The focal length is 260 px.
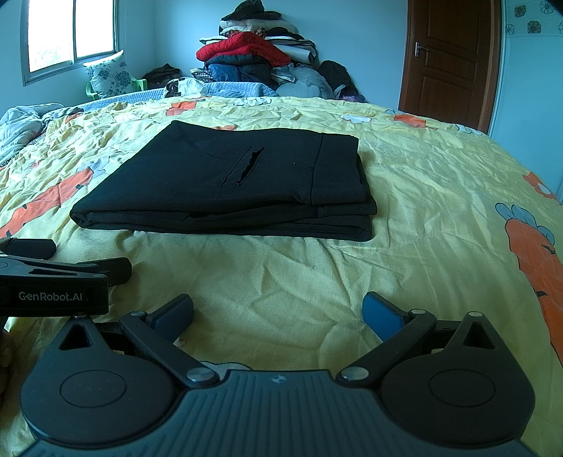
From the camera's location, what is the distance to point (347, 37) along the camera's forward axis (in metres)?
1.78

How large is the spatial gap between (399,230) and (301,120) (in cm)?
33.9

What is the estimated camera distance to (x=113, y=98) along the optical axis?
1.05m

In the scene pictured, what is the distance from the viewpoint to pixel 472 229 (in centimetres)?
19.6

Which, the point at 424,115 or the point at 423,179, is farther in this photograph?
the point at 424,115

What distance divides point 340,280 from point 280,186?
0.09m

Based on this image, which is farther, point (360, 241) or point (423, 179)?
point (423, 179)

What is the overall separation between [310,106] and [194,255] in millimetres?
519

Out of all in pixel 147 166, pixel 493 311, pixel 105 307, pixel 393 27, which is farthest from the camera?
pixel 393 27

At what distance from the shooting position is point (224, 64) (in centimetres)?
156.4

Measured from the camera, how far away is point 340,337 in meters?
0.13

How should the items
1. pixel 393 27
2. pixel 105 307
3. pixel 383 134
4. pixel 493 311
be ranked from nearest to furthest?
pixel 105 307 < pixel 493 311 < pixel 383 134 < pixel 393 27

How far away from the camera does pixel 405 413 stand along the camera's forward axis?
4.0cm

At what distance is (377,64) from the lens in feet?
6.12

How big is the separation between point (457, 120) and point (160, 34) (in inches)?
127.47

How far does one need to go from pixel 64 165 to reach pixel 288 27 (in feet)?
7.34

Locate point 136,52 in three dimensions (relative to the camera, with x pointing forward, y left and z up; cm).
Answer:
(199.8, 152.9, 195.7)

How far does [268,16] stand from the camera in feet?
5.21

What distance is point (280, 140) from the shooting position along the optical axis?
10.97 inches

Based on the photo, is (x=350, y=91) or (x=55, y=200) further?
(x=350, y=91)

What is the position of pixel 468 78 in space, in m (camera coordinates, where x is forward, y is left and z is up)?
(1.576, -1.693, 1.402)

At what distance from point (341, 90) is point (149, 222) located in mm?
2170

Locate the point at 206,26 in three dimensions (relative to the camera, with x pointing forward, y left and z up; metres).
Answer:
(1.980, 0.749, 2.132)
